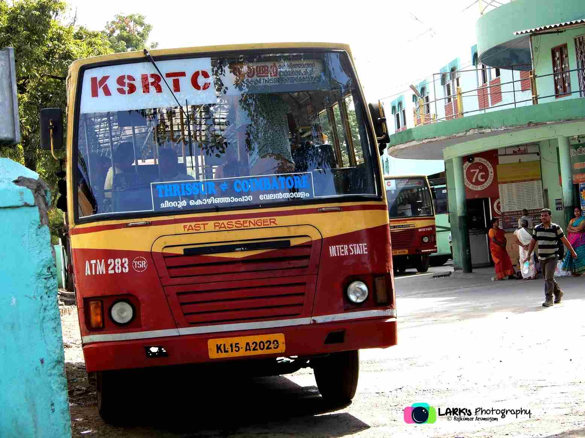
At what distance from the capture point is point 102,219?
571 cm

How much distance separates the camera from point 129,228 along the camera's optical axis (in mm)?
5668

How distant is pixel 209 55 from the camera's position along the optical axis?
6.07 meters

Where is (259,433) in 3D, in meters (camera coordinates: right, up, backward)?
(-0.24, -1.58, -5.99)

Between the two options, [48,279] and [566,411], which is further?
[566,411]

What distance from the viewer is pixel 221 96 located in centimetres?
602

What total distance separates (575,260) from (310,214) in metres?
13.3

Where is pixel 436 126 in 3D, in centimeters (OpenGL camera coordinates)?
(339, 219, -1923)

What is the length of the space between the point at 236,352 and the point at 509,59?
712 inches

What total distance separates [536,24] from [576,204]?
14.3 feet

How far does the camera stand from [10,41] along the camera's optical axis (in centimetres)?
1898

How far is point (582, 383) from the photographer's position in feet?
22.5

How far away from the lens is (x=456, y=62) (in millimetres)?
31297

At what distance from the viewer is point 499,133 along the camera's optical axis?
739 inches

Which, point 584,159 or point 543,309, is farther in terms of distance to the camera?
point 584,159

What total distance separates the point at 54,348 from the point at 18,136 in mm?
1275

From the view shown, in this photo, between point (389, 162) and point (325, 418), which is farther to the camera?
point (389, 162)

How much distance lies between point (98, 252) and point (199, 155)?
0.99 m

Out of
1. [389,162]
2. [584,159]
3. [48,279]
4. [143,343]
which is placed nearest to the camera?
[48,279]

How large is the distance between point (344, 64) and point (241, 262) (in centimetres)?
174

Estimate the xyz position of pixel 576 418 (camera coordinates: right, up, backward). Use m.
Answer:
(1.97, -1.39, -5.66)

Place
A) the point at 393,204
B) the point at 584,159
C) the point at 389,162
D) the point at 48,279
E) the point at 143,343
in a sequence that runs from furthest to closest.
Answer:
1. the point at 389,162
2. the point at 393,204
3. the point at 584,159
4. the point at 143,343
5. the point at 48,279

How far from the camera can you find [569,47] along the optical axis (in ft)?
65.2
